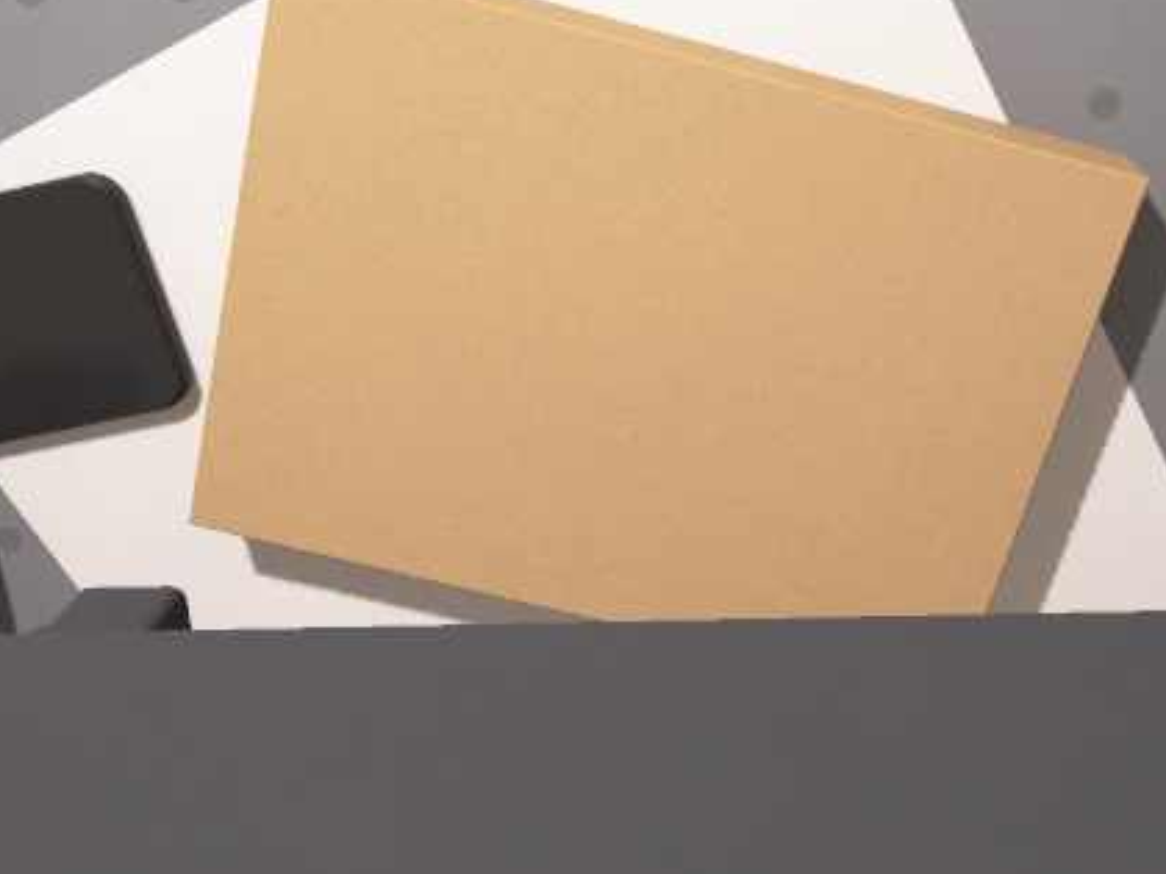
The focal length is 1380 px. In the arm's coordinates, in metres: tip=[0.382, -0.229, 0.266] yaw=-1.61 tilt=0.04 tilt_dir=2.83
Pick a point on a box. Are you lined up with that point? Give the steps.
Box: pixel (637, 312)
Going straight down, the gripper lands at: (750, 54)
Error right in the picture ≈ -0.032 m
Error up in the picture ≈ -0.065 m
Picture right, in the arm's axes = (cos(yaw), sin(yaw)) = (cos(-1.61), sin(-1.61)) = (-0.039, -0.999)
Picture up, in the arm's axes = (-sin(yaw), cos(yaw)) = (0.999, -0.039)
Move = error right × picture right + error up × picture up = -0.032 × (-0.039, -0.999) + (-0.065) × (0.999, -0.039) = (-0.064, 0.035) m
Goal = tip + move = (0.382, -0.229) + (-0.064, 0.035) = (0.318, -0.194) m
Distance to move = √((-0.064)² + 0.035²) = 0.073 m
Lined up (within 0.02 m)? 0.073 ≥ 0.02, so no
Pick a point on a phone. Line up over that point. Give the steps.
Phone: pixel (1, 323)
Going straight down, the gripper lands at: (750, 54)
Error right in the picture ≈ -0.223 m
Error up in the picture ≈ -0.074 m
Picture right, in the arm's axes = (cos(yaw), sin(yaw)) = (cos(-1.61), sin(-1.61)) = (-0.039, -0.999)
Picture up, in the arm's axes = (-sin(yaw), cos(yaw)) = (0.999, -0.039)
Move = error right × picture right + error up × picture up = -0.223 × (-0.039, -0.999) + (-0.074) × (0.999, -0.039) = (-0.065, 0.226) m
Goal = tip + move = (0.382, -0.229) + (-0.065, 0.226) = (0.317, -0.003) m
Distance to move = √((-0.065)² + 0.226²) = 0.235 m
Already lined up (within 0.02 m)? 0.235 ≥ 0.02, so no
